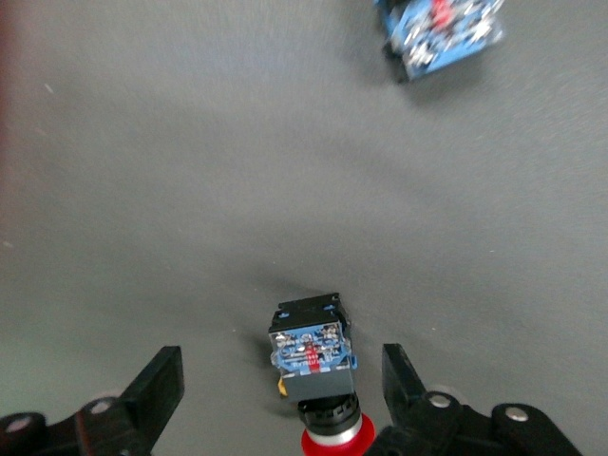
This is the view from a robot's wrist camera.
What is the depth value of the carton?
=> I can't spot any carton.
What distance separates the surface at (191, 69) from the camera?
=> 15.7 centimetres
Let me know the depth of the surface at (449, 232).
=> 16.8 centimetres
